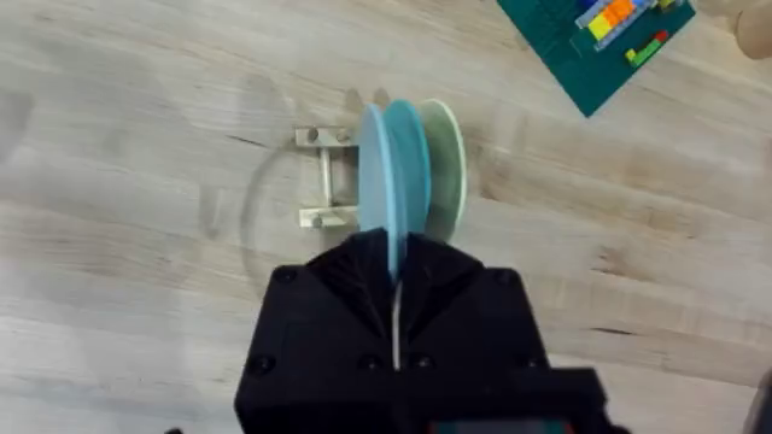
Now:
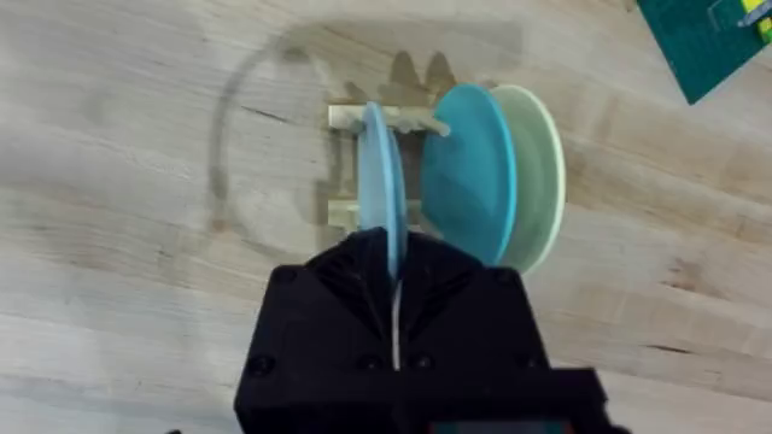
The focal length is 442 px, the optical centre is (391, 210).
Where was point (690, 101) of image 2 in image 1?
[586, 116]
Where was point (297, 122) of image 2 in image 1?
[272, 146]
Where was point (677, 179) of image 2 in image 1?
[588, 178]
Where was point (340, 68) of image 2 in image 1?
[304, 103]
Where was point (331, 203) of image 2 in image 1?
[302, 211]
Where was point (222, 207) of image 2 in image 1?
[214, 218]
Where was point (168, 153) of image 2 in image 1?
[169, 175]
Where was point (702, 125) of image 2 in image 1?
[600, 134]
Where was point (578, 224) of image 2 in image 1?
[511, 220]
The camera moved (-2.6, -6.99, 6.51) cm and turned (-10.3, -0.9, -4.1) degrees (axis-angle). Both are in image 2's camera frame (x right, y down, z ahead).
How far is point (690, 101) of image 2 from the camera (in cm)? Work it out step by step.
Match in image 1: (586, 116)
Lens distortion: small
With the camera's turn undone = (586, 116) rotated by (10.3, 0.9, 4.1) degrees = (615, 43)
Parallax in x = 615 - 690 = -75 px
Pixels from centre = 615 - 391 = 224 px
Depth = (focal length · move right - pixels from centre · move ahead) / parallax = (442 · (-2.6) - 224 · 6.51) / (-75) = (-1149.2 - 1458.24) / (-75) = -2607.44 / (-75) = 34.8 cm
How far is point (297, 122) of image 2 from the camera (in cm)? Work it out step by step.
Match in image 1: (272, 146)
Lens distortion: small
With the camera's turn undone = (272, 146) rotated by (10.3, 0.9, 4.1) degrees = (282, 54)
Parallax in y = 54 - 122 = -68 px
Pixels from centre = 54 - 210 = -156 px
Depth = (focal length · move down - pixels from centre · move ahead) / parallax = (442 · (-6.99) - (-156) · 6.51) / (-68) = (-3089.58 - (-1015.56)) / (-68) = -2074.02 / (-68) = 30.5 cm
